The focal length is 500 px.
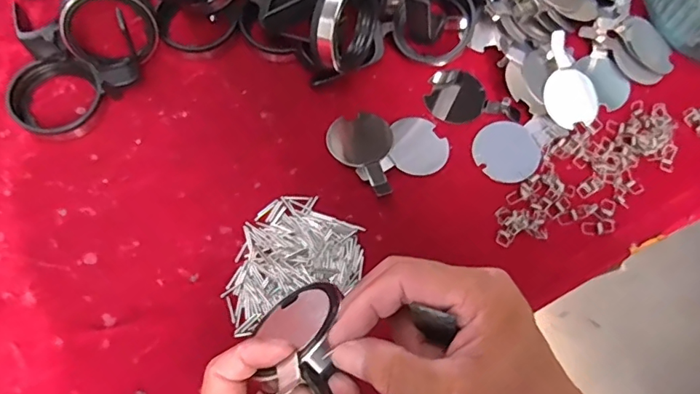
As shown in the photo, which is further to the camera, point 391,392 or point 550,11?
point 550,11

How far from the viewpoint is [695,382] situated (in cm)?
107.4

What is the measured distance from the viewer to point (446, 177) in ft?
1.367

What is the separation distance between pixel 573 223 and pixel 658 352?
921mm

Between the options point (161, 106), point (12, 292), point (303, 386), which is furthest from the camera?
point (161, 106)

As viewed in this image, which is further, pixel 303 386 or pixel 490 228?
pixel 490 228

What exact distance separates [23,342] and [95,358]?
0.054 m

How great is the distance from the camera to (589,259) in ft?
1.326

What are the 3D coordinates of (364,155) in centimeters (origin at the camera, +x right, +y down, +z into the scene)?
(1.2, -3.4, 41.3)

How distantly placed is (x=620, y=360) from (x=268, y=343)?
108.6 cm

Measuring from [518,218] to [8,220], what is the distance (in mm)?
402

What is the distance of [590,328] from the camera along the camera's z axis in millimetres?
1118

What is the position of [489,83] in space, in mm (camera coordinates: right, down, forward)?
(126, -103, 455)

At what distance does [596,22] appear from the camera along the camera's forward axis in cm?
46.3

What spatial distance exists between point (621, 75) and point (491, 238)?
0.212 m

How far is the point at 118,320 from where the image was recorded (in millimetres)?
365

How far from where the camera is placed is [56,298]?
1.214 feet

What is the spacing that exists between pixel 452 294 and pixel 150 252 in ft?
0.827

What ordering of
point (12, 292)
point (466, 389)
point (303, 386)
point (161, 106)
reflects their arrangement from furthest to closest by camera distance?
point (161, 106) > point (12, 292) > point (303, 386) > point (466, 389)

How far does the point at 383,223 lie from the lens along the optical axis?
40.4cm

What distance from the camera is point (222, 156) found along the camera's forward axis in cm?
41.7

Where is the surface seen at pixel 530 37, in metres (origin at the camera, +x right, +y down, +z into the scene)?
(0.166, -0.146, 0.460)

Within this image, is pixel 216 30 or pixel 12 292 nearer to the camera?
pixel 12 292
